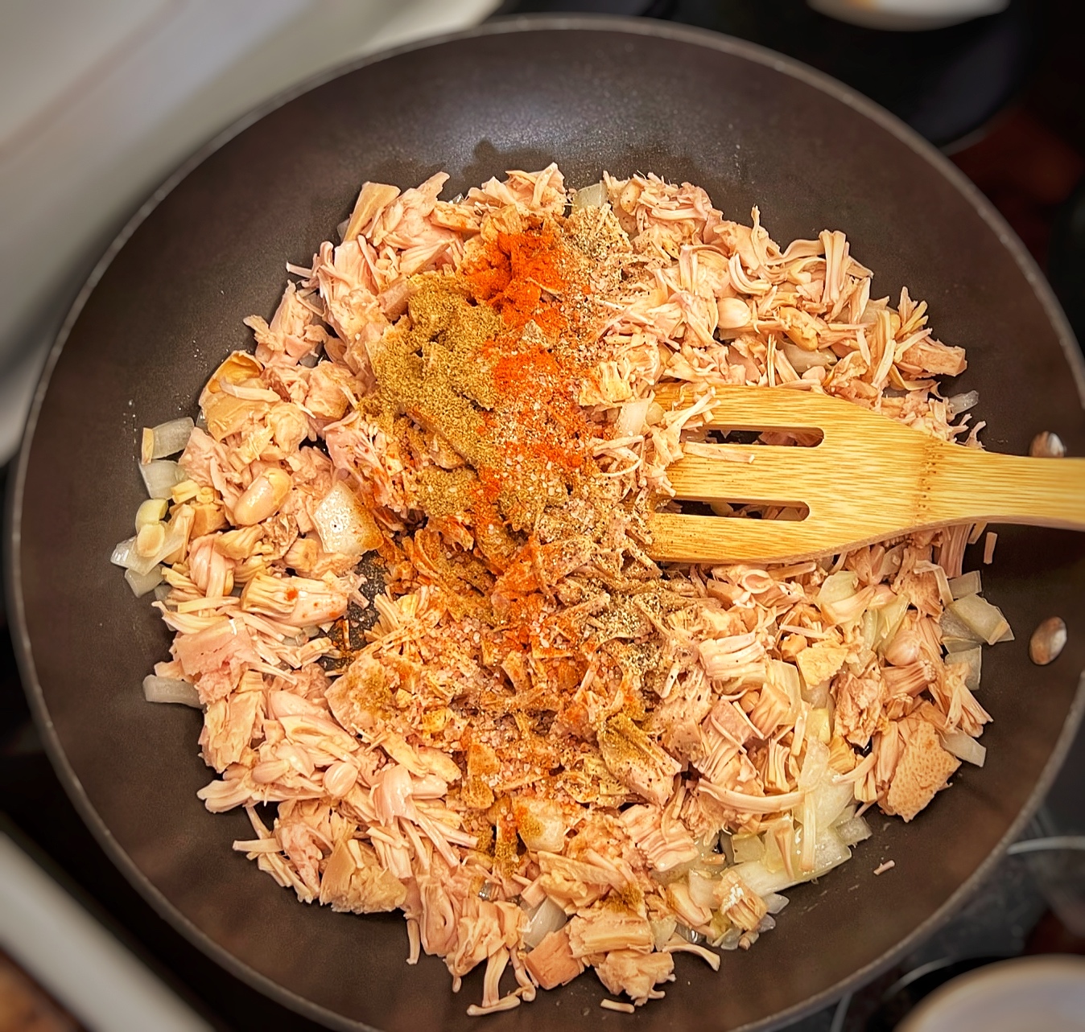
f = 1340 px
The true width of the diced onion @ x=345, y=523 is 18 millimetres.
